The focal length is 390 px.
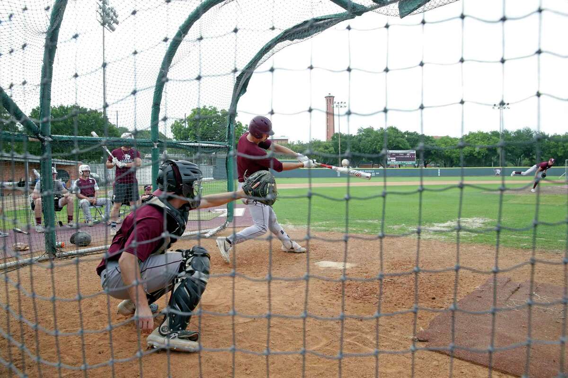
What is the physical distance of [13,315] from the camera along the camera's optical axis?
3113mm

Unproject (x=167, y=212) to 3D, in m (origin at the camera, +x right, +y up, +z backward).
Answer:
(-0.79, -0.16, -2.66)

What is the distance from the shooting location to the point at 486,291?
3.62 meters

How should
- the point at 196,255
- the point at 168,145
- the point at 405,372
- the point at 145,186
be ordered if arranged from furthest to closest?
the point at 145,186 → the point at 168,145 → the point at 196,255 → the point at 405,372

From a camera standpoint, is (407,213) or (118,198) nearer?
(118,198)

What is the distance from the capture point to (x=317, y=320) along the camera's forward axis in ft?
10.5

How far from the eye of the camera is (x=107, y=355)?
2.65 metres

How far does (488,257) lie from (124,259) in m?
4.45

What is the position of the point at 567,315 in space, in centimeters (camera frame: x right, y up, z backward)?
(221, -99, -305)

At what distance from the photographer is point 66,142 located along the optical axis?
17.8 feet

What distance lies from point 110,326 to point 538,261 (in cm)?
257

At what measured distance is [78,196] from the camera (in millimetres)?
6473

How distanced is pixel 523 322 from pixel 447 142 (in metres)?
13.5

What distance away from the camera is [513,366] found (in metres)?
2.40

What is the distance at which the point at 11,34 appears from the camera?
3572 mm

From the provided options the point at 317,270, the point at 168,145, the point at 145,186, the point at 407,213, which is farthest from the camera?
the point at 407,213

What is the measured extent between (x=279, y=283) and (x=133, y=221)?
189cm

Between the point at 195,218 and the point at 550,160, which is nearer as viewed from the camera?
the point at 195,218

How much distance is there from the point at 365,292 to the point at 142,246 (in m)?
2.22

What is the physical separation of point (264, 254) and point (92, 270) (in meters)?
2.16

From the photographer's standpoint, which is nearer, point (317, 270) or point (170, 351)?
point (170, 351)

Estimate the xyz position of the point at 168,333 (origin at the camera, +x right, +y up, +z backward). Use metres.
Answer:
(-0.80, -1.00, -2.70)

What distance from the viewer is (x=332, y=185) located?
23406mm
